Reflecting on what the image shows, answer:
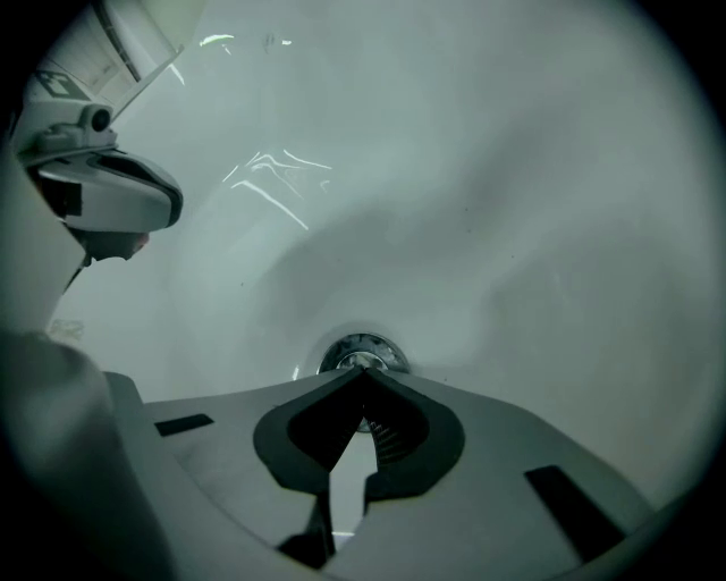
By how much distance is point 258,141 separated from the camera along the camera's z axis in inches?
7.43
